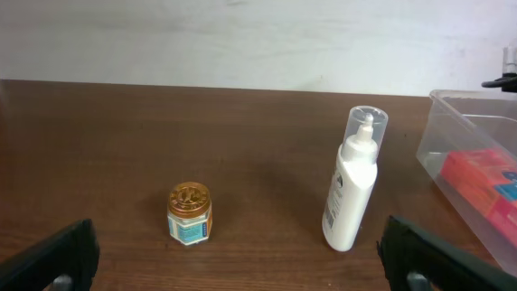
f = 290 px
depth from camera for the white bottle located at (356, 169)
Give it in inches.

roughly 9.4 inches

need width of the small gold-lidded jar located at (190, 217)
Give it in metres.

roughly 0.040 metres

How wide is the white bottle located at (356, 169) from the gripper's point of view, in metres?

roughly 0.033 metres

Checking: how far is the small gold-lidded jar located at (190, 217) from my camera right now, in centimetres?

roughly 26.6 centimetres

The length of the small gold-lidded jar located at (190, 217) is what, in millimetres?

roughly 60 millimetres

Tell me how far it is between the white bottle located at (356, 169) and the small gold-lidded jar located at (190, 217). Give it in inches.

roughly 5.9 inches

